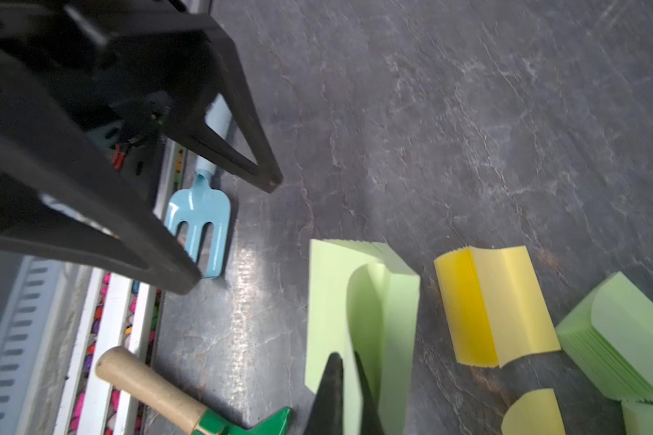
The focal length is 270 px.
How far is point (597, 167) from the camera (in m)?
0.262
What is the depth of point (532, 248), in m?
0.240
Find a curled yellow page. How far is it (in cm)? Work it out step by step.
Location: (501, 328)
Edges: (446, 317), (540, 291)
Apparent size = sqrt((540 - 446)^2 + (317 - 291)^2) = 98 px
Actual size ≈ 8.0 cm
Depth = focal length * actual size / apparent size = 270 * 8.0 / 98 = 22.0 cm
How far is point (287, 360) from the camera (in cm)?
21.9
